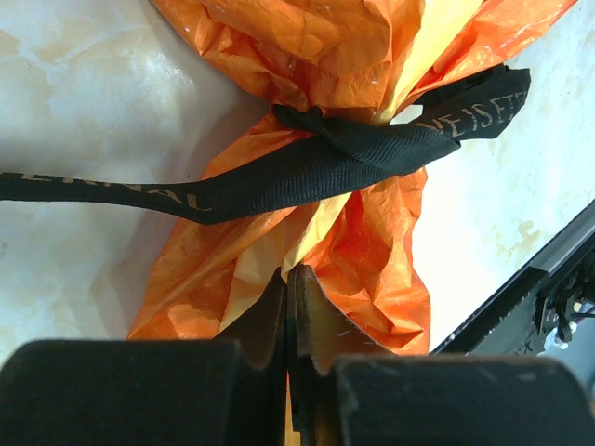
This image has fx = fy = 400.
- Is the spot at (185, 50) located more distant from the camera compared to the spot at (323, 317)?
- yes
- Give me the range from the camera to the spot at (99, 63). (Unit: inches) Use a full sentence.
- The spot at (99, 63) sits 4.3 in from the camera.
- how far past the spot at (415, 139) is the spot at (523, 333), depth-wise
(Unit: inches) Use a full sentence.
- Relative to the camera, the spot at (523, 333) is deeper than the spot at (415, 139) by 11.5 in.
